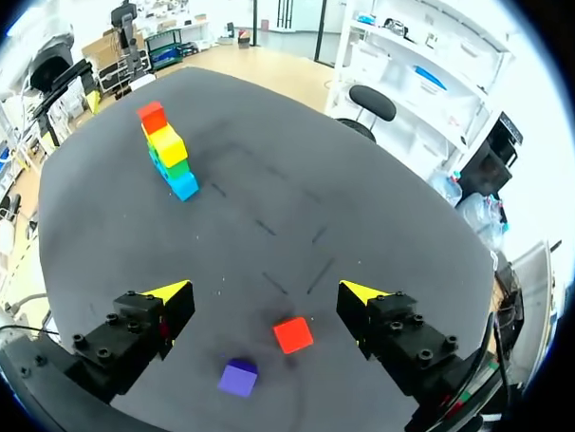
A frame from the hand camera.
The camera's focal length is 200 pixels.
> What's the depth to the loose red cube at pixel [293, 334]?
a. 0.367 metres
b. 0.246 metres
c. 0.165 metres
d. 0.548 metres
c. 0.165 metres
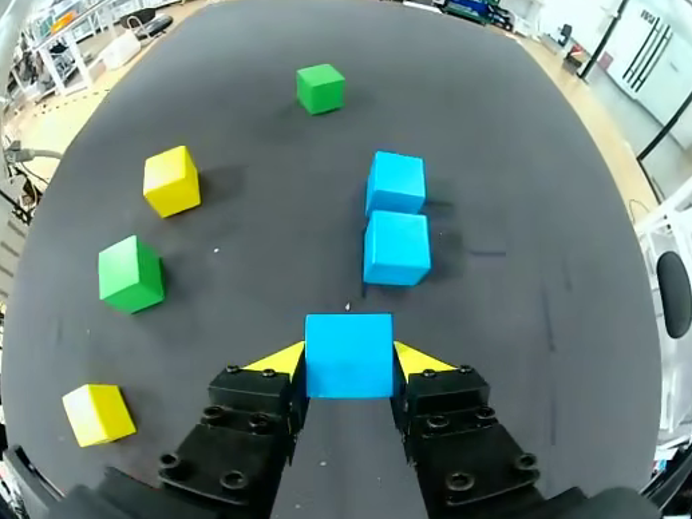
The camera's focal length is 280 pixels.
> What's the depth to the held blue cube at pixel [348, 348]?
a. 0.190 metres
b. 0.133 metres
c. 0.065 metres
d. 0.093 metres
d. 0.093 metres
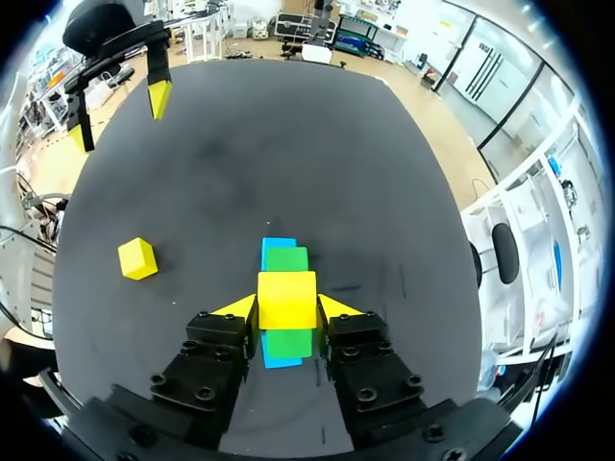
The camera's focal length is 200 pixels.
> What's the depth to the green cubes at pixel [284, 256]?
a. 0.142 metres
b. 0.257 metres
a. 0.142 metres
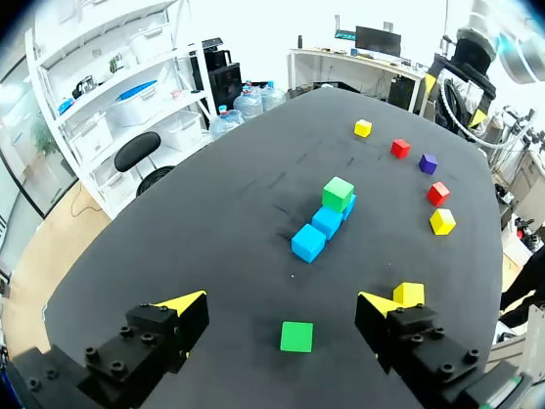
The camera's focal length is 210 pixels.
> What's the depth to the loose green cube at pixel [297, 336]?
a. 0.293 metres
b. 0.166 metres
b. 0.166 metres
